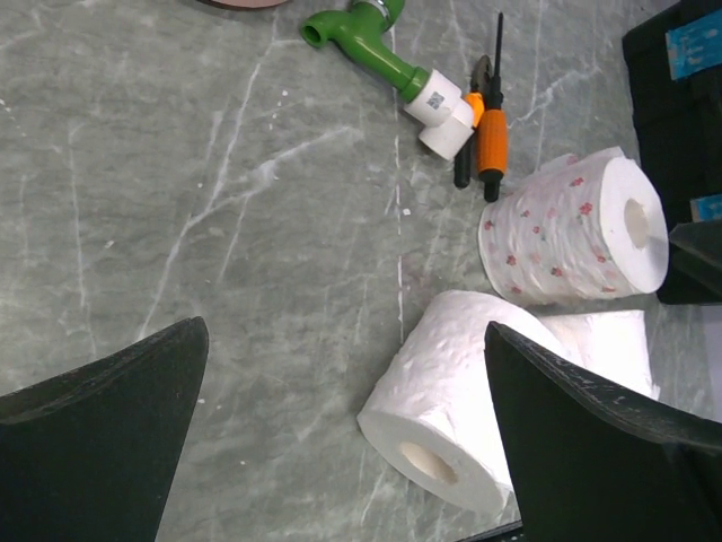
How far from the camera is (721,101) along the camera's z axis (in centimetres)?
57.2

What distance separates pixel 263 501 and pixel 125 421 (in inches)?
8.51

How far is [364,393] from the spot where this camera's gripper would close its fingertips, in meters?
0.204

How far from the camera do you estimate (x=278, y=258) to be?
0.317 m

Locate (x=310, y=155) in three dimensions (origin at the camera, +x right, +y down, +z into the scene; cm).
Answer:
(-3.5, -8.1, 34.4)

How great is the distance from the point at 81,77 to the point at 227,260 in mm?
125

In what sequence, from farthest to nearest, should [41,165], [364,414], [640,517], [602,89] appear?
[602,89]
[364,414]
[41,165]
[640,517]

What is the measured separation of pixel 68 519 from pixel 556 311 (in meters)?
0.482

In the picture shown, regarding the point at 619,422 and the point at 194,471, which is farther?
the point at 194,471

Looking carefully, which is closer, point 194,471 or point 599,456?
point 599,456

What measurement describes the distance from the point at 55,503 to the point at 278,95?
0.992 feet

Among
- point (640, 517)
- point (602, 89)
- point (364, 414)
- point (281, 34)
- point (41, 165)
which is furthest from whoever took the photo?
point (602, 89)

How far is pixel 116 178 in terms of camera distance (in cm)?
26.6

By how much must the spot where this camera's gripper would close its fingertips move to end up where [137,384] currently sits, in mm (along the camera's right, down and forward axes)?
(-43, 6, -45)

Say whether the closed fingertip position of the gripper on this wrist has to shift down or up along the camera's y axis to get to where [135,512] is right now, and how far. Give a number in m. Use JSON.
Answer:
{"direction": "down", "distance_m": 0.033}

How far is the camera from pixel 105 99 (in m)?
0.268

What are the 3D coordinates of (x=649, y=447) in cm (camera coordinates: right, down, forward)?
(3.8, 2.3, 6.3)

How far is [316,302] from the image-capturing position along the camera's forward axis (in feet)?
1.079

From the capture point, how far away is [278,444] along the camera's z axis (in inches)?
11.74

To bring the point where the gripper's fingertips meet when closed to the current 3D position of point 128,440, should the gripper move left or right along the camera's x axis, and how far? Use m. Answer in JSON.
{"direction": "left", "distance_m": 0.043}

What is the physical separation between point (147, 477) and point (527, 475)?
8.6 cm

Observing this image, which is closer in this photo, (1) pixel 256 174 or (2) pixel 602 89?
(1) pixel 256 174

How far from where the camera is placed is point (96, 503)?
8.9 cm

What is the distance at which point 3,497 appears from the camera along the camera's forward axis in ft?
0.217

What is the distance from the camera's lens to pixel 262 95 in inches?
12.87

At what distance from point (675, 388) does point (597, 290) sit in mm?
372

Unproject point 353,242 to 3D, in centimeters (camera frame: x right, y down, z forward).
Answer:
(-0.5, -2.1, 35.4)
